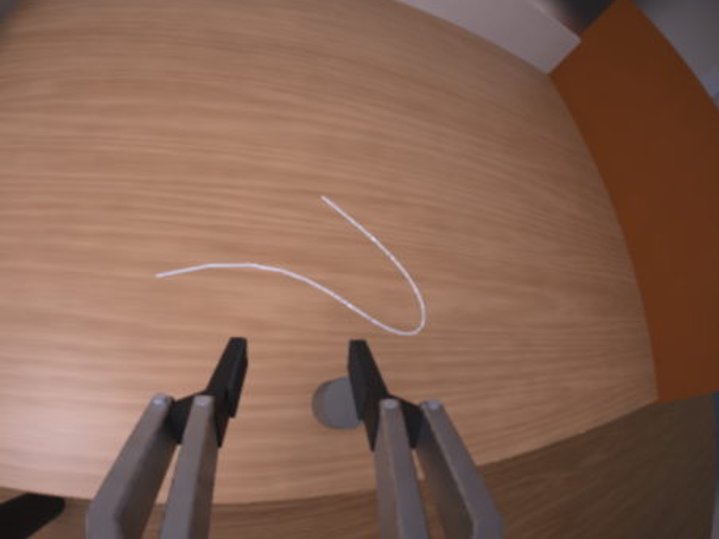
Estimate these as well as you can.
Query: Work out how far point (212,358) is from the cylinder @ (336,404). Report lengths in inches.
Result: approx 4.9 in
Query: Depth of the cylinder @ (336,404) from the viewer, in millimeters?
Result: Its depth is about 324 mm.
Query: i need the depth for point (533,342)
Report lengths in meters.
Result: The camera is 0.516 m from point (533,342).
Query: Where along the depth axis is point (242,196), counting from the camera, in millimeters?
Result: Roughly 403 mm.
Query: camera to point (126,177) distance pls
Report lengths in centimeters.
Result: 35.2 cm.
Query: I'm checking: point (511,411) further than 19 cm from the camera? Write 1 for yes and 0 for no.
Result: 1
